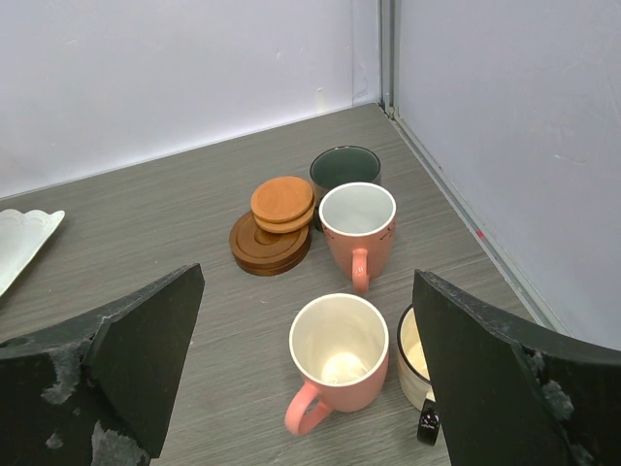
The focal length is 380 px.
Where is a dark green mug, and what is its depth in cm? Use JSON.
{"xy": [343, 164], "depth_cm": 51.0}
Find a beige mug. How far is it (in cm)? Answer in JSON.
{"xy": [414, 381], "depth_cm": 31.8}
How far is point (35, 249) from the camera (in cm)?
56.2
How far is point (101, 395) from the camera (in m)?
0.080
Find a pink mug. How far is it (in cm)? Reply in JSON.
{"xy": [340, 332], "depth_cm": 36.2}
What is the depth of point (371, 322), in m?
0.340
